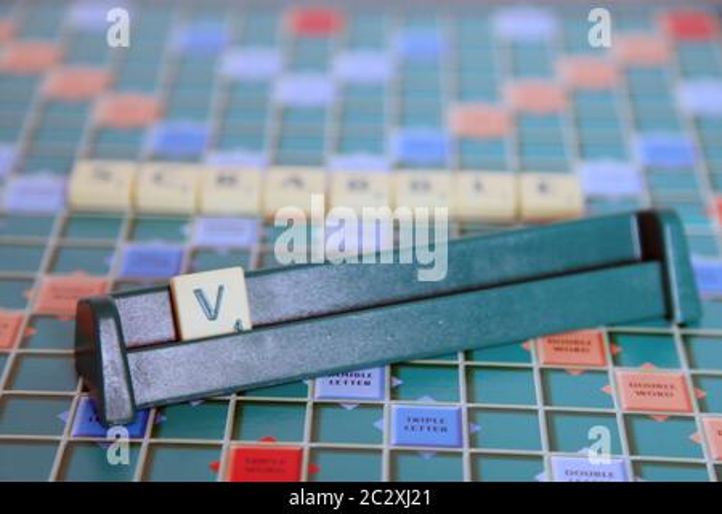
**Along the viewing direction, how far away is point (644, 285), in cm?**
Maybe 48.9cm.

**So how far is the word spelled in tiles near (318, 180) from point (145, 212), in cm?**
Estimated: 5.3cm.

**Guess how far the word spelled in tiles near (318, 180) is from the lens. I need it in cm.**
Depth: 53.6cm.

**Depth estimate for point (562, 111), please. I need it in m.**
It's about 0.578m away.

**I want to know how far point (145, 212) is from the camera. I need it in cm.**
About 53.0cm.

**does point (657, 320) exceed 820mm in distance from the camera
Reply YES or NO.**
NO

